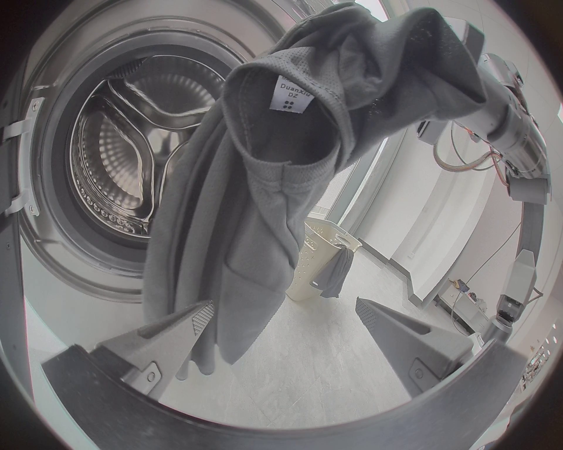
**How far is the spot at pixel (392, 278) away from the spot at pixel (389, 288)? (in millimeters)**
423 millimeters

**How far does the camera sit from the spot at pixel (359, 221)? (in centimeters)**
199 centimeters

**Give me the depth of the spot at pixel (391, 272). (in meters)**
1.77 meters

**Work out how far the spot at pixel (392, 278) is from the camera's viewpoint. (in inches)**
63 inches

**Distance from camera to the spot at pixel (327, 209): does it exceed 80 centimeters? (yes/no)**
Yes

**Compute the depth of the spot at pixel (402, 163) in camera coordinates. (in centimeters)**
165 centimeters

